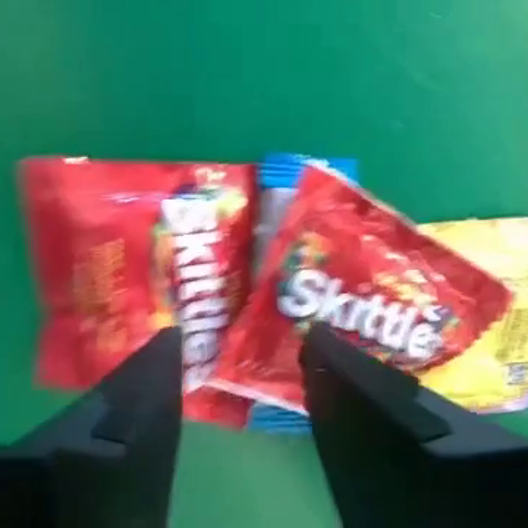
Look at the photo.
Is the red candy packet at column 357, row 273 sitting left or right of the fingertips? Tell me briefly. From what I can see, right.
Shift needed to aim at the yellow packet at column 515, row 247, excluding any forward motion? A rough figure will do. Tell me briefly. You'd go 10 centimeters right and 0 centimeters up.
Compute the distance along the gripper's forward axis from the finger tips to the red candy packet at column 357, row 273. A rough figure will do. Tell me briefly. Estimated 4 centimeters.
